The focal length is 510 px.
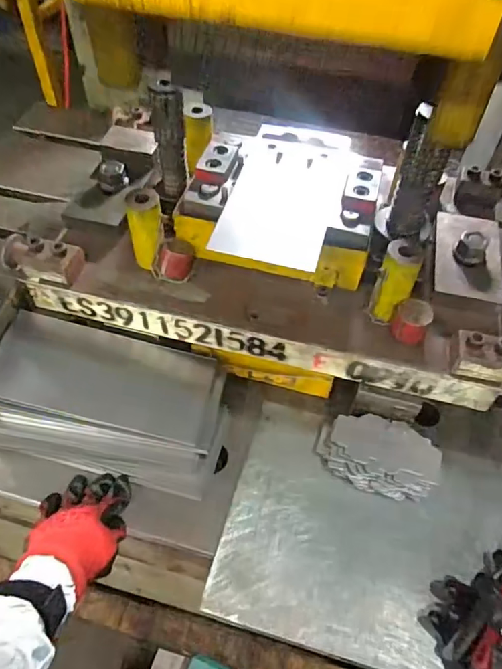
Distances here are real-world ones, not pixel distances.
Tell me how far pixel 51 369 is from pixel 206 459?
0.738 feet

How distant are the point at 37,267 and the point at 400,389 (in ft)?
1.518

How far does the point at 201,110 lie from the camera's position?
715 millimetres

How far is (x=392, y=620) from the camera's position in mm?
533

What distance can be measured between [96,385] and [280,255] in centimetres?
29.4

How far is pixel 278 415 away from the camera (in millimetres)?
681

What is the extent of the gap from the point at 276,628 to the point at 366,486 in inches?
7.19

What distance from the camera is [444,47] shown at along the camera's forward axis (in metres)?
0.205

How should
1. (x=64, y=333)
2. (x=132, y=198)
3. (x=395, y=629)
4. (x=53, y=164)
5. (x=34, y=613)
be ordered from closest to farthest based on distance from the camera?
1. (x=34, y=613)
2. (x=395, y=629)
3. (x=132, y=198)
4. (x=64, y=333)
5. (x=53, y=164)

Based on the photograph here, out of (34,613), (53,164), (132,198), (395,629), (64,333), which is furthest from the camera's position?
(53,164)

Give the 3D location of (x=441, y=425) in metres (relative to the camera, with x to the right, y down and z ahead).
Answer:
(0.248, 0.119, 0.668)

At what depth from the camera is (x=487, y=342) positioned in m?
0.543

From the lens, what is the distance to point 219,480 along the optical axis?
2.031 ft

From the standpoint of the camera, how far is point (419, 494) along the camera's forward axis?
59.5 cm

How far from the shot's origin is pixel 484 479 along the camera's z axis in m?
0.624

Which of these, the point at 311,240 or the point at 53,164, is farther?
the point at 53,164

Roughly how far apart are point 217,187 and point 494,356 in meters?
0.366

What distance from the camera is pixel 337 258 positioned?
616 millimetres

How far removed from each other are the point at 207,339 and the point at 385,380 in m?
0.219

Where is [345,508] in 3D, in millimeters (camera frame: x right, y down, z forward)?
(113, 209, 613)

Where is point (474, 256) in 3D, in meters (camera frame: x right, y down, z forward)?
(0.277, -0.097, 0.635)

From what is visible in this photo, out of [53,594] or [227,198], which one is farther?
[227,198]

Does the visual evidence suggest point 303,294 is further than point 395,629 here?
Yes
